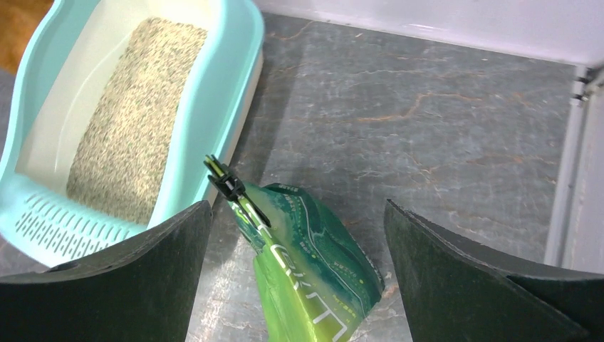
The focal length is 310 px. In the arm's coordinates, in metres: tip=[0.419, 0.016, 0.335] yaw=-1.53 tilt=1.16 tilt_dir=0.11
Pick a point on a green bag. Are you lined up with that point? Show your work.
Green bag: pixel (313, 271)
Spot straight below the gripper: (326, 236)
Gap right in the picture ≈ -0.009 m
Gap up in the picture ≈ -0.036 m
Picture right, in the arm's axes = (cos(yaw), sin(yaw)) = (cos(-1.53), sin(-1.53)) = (0.041, -0.999)
Picture up, in the arm's axes = (-sin(yaw), cos(yaw)) = (0.999, 0.041)
Move = gap right × picture right + gap up × picture up = -0.009 × (0.041, -0.999) + (-0.036) × (0.999, 0.041) = (-0.036, 0.008) m
New position = tip + move = (0.419, 0.016) + (-0.036, 0.008) = (0.383, 0.024) m
Length of the move = √((-0.036)² + 0.008²) = 0.037 m
Lined up (within 0.02 m)? 0.037 ≥ 0.02, so no
